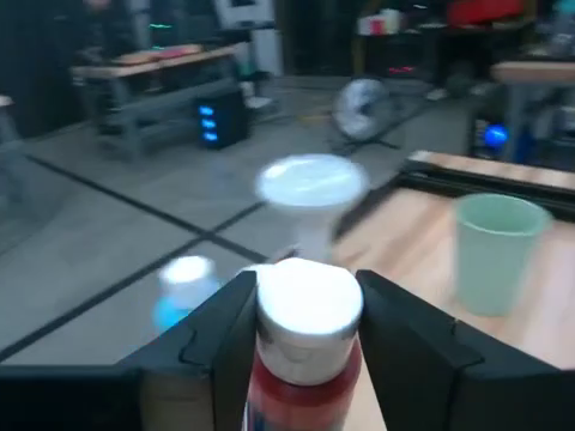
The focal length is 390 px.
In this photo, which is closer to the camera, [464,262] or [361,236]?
[464,262]

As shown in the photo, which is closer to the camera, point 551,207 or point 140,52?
point 551,207

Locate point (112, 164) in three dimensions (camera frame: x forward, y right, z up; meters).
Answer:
(3.577, -1.642, 0.475)

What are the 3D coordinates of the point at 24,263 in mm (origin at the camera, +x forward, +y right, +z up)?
(2175, -1516, -280)

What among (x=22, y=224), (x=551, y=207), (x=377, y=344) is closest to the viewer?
(x=377, y=344)

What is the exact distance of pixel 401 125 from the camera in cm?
367.5

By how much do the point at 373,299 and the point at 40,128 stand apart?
4545mm

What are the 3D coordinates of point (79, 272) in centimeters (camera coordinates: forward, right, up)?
(205.6, -112.5, -30.8)

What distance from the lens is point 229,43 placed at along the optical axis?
3725 mm

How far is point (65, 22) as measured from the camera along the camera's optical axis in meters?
3.425

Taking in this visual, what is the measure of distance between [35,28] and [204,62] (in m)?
1.542

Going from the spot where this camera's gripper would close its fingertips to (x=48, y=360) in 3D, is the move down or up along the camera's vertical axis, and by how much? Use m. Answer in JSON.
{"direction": "down", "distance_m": 0.568}

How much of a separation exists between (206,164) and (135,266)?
1.479 metres

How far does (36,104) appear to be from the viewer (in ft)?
12.077

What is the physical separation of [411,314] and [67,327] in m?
1.952

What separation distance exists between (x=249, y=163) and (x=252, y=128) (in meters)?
0.995

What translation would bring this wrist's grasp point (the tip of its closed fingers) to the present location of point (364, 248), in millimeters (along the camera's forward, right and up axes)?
(426, 98, -25)

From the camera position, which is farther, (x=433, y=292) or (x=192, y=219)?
(x=192, y=219)

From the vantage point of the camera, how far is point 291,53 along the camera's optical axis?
5159mm

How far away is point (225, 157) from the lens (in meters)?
3.470

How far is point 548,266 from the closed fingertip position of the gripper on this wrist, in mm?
470

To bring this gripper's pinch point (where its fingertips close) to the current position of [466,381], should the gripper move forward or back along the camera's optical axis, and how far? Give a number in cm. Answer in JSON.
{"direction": "back", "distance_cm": 5.3}

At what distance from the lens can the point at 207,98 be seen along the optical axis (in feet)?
11.215

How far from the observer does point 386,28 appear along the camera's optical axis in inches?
152.73

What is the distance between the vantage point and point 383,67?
430.7 centimetres

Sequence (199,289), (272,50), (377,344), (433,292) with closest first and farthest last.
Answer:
(377,344) < (199,289) < (433,292) < (272,50)

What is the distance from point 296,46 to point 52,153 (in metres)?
3.216
